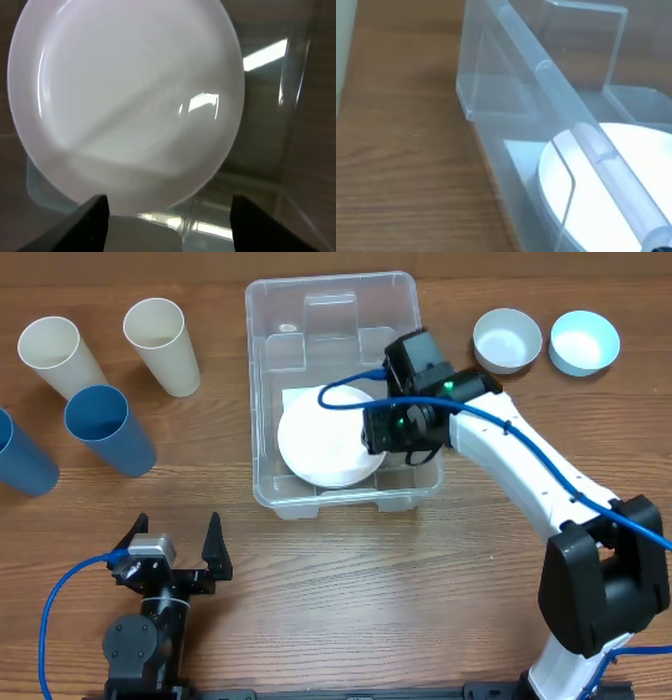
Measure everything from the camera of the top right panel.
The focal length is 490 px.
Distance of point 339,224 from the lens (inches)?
12.2 in
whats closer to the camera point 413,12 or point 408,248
point 408,248
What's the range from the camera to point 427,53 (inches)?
21.7 in
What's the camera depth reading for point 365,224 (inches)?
12.5 in
